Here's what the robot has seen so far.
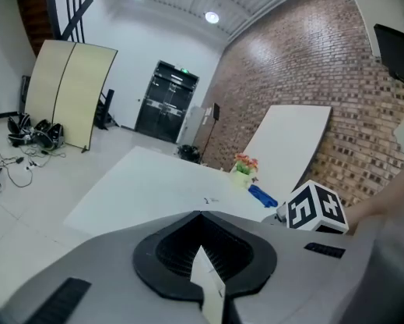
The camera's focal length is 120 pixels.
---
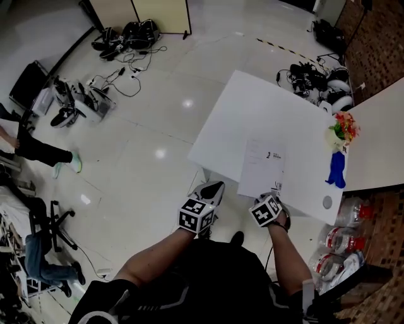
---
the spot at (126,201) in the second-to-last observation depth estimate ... 26 cm
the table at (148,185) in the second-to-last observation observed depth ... 36 cm
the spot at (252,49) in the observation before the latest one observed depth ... 227 cm
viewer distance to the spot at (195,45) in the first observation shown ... 379 cm
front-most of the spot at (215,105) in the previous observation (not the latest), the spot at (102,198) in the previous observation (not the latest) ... The spot at (102,198) in the previous observation (not the latest)
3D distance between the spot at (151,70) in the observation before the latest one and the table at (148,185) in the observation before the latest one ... 538 cm
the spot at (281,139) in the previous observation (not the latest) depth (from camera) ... 121 cm
